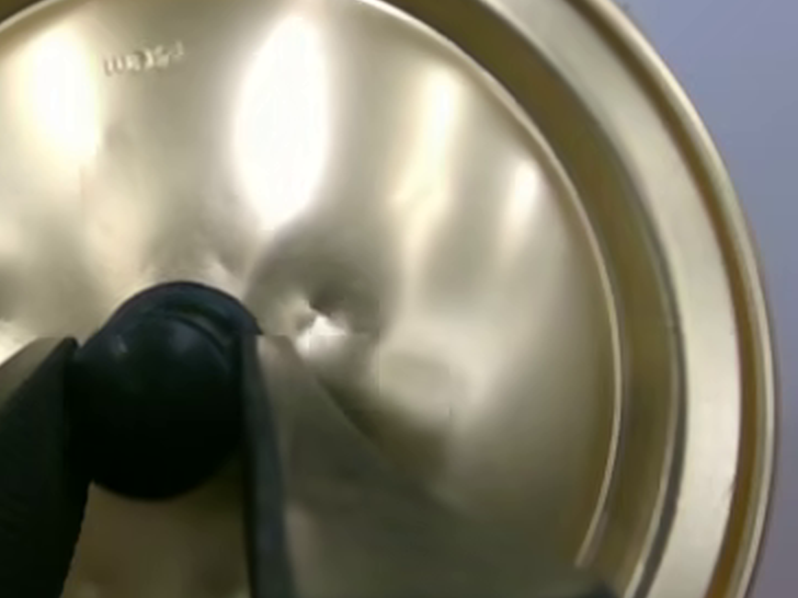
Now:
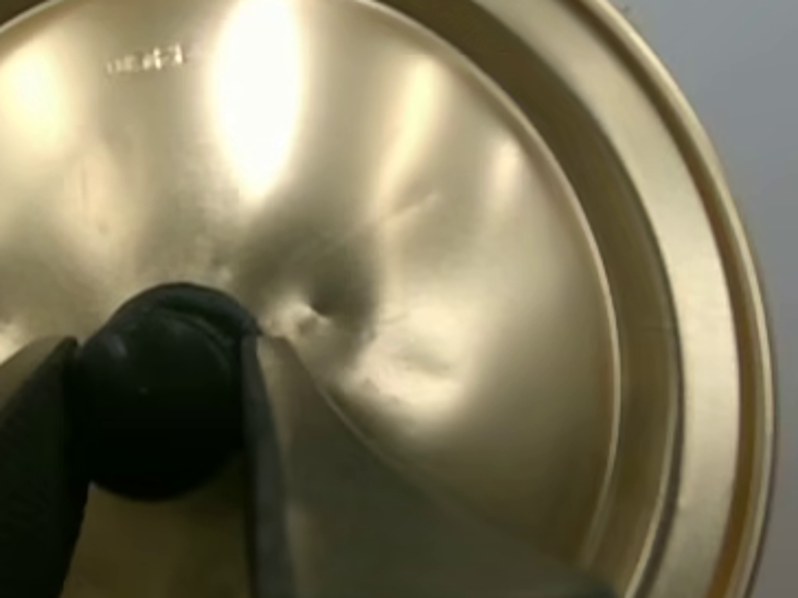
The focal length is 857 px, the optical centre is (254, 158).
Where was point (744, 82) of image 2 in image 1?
out of view
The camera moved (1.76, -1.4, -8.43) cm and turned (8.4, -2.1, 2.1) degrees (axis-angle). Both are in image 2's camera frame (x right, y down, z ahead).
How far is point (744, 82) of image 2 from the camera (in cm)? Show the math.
In image 1: out of view, so can't triangulate
Estimated depth ≈ 39.6 cm
